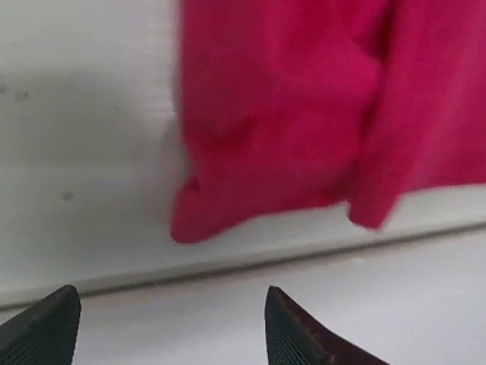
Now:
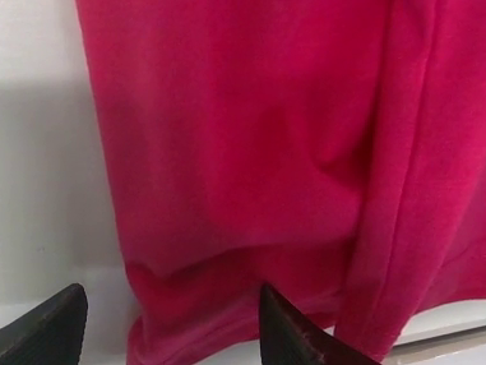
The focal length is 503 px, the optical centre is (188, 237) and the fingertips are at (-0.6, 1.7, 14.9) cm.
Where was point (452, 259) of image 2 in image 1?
[436, 147]
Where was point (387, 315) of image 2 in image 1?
[390, 187]
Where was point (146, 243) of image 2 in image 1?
[210, 98]
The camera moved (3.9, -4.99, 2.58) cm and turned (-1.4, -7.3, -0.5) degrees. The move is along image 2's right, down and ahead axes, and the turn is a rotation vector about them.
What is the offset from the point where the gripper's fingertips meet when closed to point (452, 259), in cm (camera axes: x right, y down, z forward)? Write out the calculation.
Match in image 1: (436, 147)
Lens distortion: small
With the camera's turn undone = (436, 147) rotated by (1.4, 7.3, 0.5) degrees = (524, 129)
Disparity in y = 129 - 259 = -130 px
Pixels from centre = 129 - 237 = -108 px
Depth = (focal length * move down - pixels from centre * move ahead) / disparity = (503 * (-4.99) - (-108) * 2.58) / (-130) = (-2509.97 - (-278.64)) / (-130) = -2231.33 / (-130) = 17.2 cm
Right of the camera = (x - centre x) * depth / focal length = (452 - 188) * 17.2 / 503 = 9.0 cm
Down from the camera = (y - centre y) * depth / focal length = (259 - 237) * 17.2 / 503 = 0.8 cm
Offset = (right, down, depth) - fingertips = (9.0, 0.8, 17.2) - (-0.6, 1.7, 14.9) = (9.6, -0.9, 2.3) cm
Between the fingers? no
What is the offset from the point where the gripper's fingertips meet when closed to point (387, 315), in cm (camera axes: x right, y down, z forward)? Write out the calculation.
Match in image 1: (390, 187)
Lens distortion: small
With the camera's turn undone = (390, 187) rotated by (1.4, 7.3, 0.5) degrees = (470, 173)
Disparity in y = 173 - 315 = -142 px
Pixels from centre = 173 - 237 = -64 px
Depth = (focal length * move down - pixels from centre * move ahead) / disparity = (503 * (-4.99) - (-64) * 2.58) / (-142) = (-2509.97 - (-165.12)) / (-142) = -2344.85 / (-142) = 16.5 cm
Right of the camera = (x - centre x) * depth / focal length = (387 - 188) * 16.5 / 503 = 6.5 cm
Down from the camera = (y - centre y) * depth / focal length = (315 - 237) * 16.5 / 503 = 2.6 cm
Offset = (right, down, depth) - fingertips = (6.5, 2.6, 16.5) - (-0.6, 1.7, 14.9) = (7.1, 0.9, 1.6) cm
Between the fingers? no
